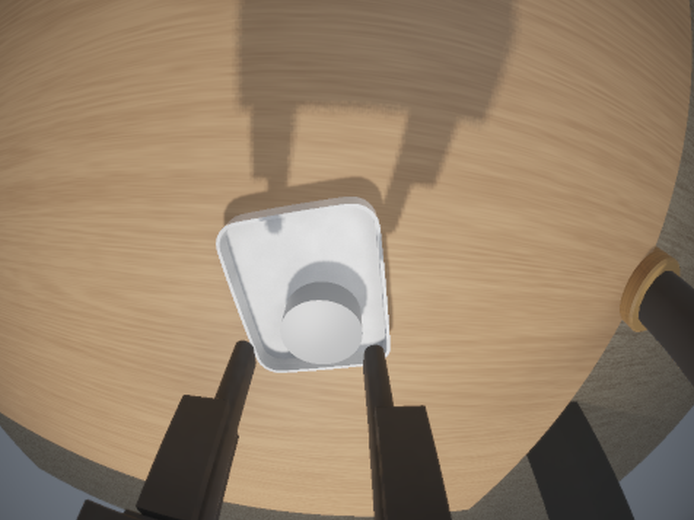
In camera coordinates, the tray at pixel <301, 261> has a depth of 216 mm.
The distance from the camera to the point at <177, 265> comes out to 219 mm.
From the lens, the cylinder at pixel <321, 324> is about 210 mm away.
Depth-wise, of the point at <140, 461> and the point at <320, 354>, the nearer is the point at <320, 354>.
